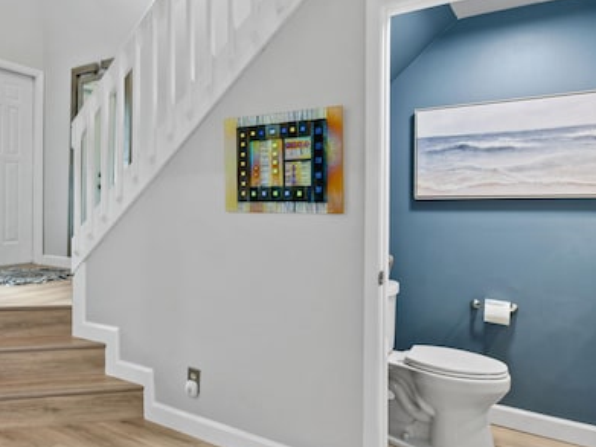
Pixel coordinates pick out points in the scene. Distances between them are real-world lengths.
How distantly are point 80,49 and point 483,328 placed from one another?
391 cm

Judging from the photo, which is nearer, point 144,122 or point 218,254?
point 218,254

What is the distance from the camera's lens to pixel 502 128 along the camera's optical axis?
9.39 ft

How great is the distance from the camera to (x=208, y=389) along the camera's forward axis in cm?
238

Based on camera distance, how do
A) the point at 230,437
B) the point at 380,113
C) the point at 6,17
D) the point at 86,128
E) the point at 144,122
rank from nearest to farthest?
the point at 380,113, the point at 230,437, the point at 86,128, the point at 144,122, the point at 6,17

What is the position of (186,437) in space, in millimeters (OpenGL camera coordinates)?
(-556, -1058, -2398)

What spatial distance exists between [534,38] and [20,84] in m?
4.11

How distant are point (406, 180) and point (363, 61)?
4.26ft

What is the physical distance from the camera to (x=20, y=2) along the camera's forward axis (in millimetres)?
4205

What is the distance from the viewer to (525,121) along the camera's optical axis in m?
2.81

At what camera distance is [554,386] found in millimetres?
2746

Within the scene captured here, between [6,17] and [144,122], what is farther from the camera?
[6,17]

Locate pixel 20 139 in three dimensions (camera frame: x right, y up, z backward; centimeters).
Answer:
(-259, 78, -431)

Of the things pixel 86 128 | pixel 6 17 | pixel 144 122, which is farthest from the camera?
pixel 6 17

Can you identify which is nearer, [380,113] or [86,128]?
[380,113]

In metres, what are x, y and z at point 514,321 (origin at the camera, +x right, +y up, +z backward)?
(1.16, -0.53, -2.85)

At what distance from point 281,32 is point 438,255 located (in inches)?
64.5

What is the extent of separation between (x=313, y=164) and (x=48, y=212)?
3371 mm

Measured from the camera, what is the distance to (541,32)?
2.79m

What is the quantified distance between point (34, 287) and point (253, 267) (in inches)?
78.1

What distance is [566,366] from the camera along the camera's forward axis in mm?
2734

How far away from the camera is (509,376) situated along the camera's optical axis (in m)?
2.63

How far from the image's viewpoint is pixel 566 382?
2724 millimetres
